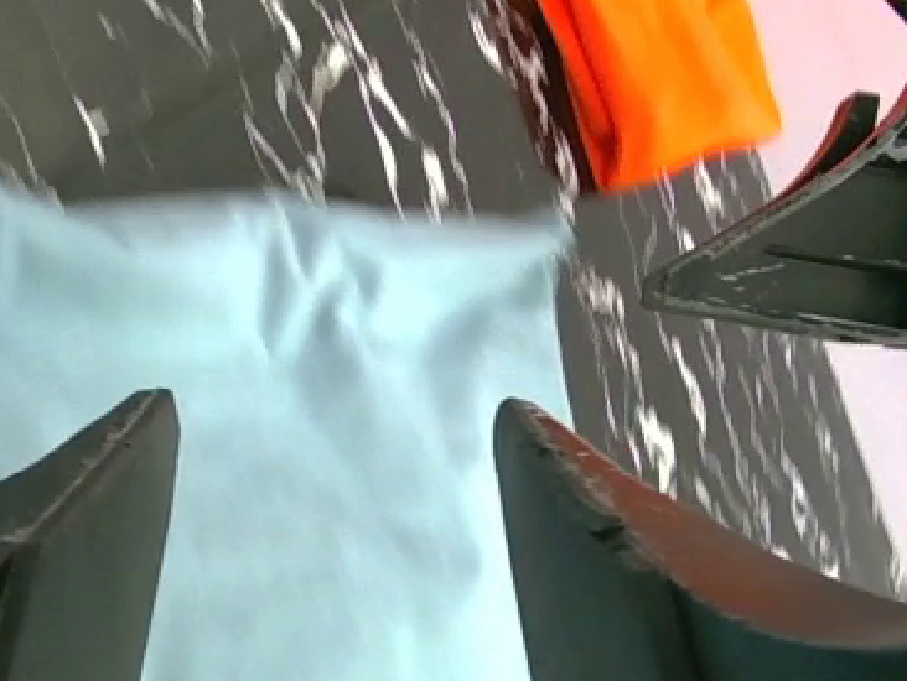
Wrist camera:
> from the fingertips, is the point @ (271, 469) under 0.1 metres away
Nope.
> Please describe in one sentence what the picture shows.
The picture shows a light blue cloth and a bright orange fabric item on a black surface with white marbled veins, with dark gripper parts in the foreground.
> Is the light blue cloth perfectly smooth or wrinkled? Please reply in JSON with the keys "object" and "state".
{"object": "light blue cloth", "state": "wrinkled"}
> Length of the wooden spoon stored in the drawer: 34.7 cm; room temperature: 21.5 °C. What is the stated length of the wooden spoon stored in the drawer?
The stated length of the wooden spoon is 34.7 cm.
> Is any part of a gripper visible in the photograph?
Yes, parts of a gripper are visible in the photograph.
